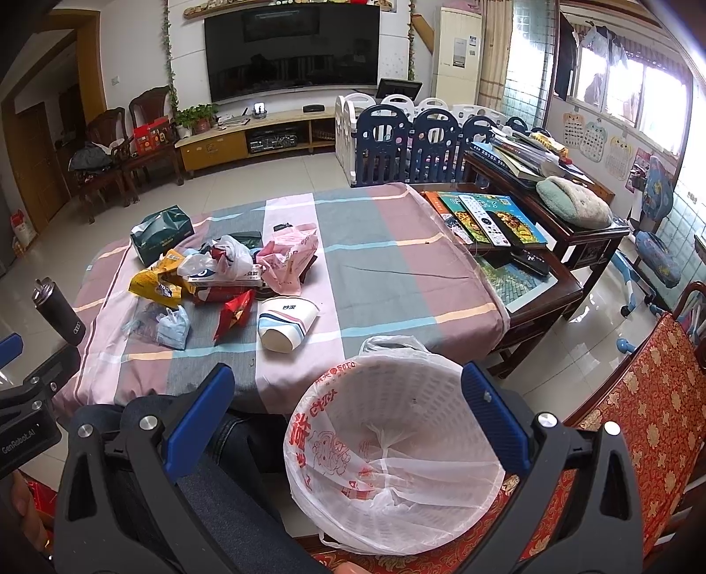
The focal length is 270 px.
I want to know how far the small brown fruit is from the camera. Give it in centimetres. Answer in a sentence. I'd need a view that shows the small brown fruit, and this one doesn't.
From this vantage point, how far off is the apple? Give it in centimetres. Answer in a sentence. I don't see the apple anywhere in the frame.
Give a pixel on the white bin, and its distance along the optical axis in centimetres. (397, 459), 42.4 cm
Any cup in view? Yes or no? yes
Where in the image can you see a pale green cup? I can't find the pale green cup in this picture.
